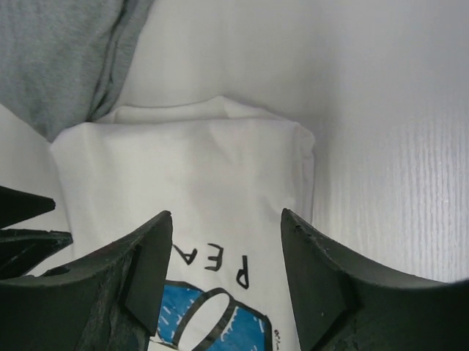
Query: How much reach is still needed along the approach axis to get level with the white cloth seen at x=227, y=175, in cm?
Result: 7.6 centimeters
